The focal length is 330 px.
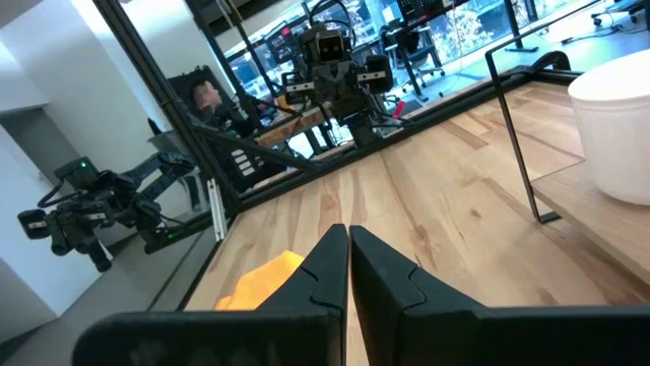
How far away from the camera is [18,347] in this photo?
297.9 cm

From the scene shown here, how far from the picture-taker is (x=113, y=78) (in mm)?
3698

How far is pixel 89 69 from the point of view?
3664 millimetres

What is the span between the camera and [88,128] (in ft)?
12.70

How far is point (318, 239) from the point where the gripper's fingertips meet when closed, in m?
0.41

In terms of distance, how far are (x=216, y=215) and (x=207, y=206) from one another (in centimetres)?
16.2

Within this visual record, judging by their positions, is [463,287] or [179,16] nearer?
[463,287]

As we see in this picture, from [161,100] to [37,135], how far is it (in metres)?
4.12

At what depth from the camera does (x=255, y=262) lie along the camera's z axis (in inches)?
21.44

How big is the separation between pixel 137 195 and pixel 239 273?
44.0 cm

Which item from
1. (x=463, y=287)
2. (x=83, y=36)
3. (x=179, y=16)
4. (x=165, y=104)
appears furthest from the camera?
(x=179, y=16)

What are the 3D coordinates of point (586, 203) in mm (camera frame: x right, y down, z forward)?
(210, 17, 261)

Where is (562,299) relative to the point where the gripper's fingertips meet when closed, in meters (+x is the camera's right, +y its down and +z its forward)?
(0.174, 0.072, 0.144)

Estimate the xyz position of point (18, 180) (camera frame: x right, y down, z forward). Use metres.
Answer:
(-3.083, -0.017, 3.324)

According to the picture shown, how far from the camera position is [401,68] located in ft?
15.24

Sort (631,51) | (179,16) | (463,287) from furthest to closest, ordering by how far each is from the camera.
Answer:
(179,16), (631,51), (463,287)

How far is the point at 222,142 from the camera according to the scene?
0.76 meters

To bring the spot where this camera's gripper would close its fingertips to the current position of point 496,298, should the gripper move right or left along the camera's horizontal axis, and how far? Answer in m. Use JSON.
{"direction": "right", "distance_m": 0.137}

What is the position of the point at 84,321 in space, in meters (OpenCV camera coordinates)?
(-2.040, 1.194, 2.807)

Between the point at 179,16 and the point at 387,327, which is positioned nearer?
the point at 387,327

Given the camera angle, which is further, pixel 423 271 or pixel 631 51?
pixel 631 51

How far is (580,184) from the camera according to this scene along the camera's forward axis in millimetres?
282

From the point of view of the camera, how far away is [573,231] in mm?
303

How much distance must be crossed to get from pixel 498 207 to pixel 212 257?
0.51 meters

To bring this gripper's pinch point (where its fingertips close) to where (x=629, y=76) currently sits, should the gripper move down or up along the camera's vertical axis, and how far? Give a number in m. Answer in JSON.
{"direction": "up", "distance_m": 0.089}

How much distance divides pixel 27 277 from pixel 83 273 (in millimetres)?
497

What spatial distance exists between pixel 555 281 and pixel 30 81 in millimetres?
5103
